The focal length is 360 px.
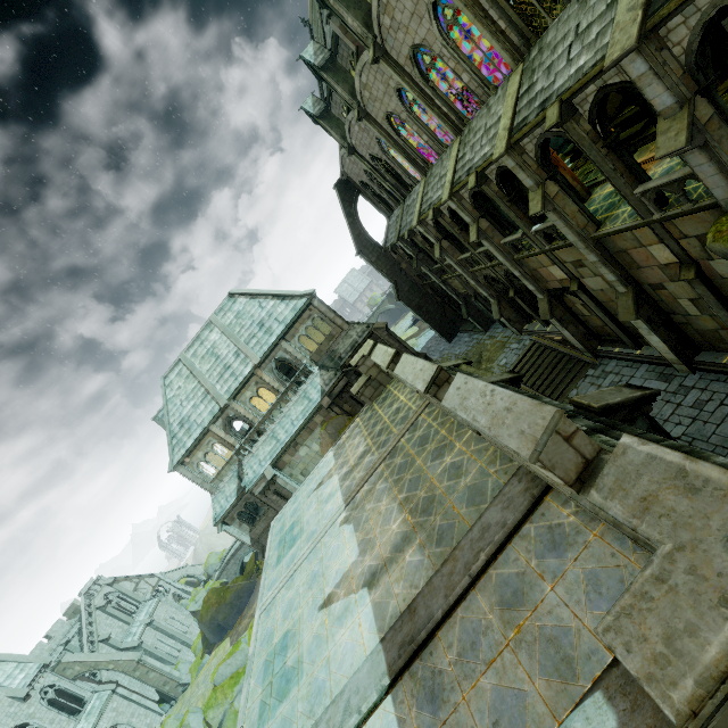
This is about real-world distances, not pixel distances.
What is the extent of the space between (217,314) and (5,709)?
1468 inches

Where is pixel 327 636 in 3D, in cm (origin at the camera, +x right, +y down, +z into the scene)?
(-79, 583, 779)

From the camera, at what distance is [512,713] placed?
423 centimetres

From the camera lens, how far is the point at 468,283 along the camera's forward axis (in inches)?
1206

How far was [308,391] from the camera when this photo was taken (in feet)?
93.6

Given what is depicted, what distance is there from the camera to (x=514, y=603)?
199 inches

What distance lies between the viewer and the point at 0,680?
105 ft

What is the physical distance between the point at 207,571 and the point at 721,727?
68308 mm

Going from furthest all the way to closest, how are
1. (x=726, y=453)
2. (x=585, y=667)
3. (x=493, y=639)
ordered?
(x=726, y=453)
(x=493, y=639)
(x=585, y=667)

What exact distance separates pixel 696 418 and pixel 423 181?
21.4 m

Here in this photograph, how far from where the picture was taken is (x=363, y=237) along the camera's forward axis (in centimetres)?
3772

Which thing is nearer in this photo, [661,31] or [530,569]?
[530,569]

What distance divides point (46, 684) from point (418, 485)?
4712 centimetres

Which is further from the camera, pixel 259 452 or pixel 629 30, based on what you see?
pixel 259 452

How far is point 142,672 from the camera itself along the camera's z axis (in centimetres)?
3575

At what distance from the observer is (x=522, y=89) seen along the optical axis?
14367mm

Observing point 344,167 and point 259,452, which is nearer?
point 259,452

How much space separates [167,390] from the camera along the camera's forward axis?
3266 centimetres

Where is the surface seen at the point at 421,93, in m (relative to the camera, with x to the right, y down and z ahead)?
(3.15, -14.82, 19.97)

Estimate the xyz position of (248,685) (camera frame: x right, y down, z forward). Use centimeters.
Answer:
(-286, 795, 901)

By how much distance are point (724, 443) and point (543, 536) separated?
50.4 ft

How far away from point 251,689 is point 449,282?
30837mm

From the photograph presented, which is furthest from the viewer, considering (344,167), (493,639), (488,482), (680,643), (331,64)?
(344,167)
